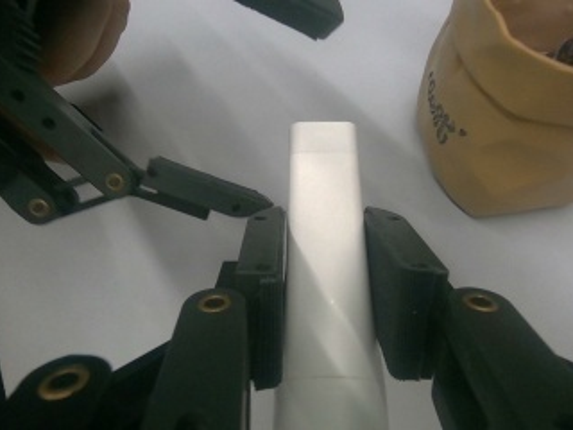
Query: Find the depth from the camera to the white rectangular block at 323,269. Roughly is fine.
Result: 8 centimeters.
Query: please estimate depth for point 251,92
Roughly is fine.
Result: It's about 21 centimeters away.
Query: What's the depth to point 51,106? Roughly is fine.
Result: Somewhere near 11 centimeters.
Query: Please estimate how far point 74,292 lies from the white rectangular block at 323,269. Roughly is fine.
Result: Close to 13 centimeters.
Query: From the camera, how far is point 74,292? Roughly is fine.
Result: About 17 centimeters.
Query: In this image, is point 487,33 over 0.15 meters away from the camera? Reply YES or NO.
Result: NO
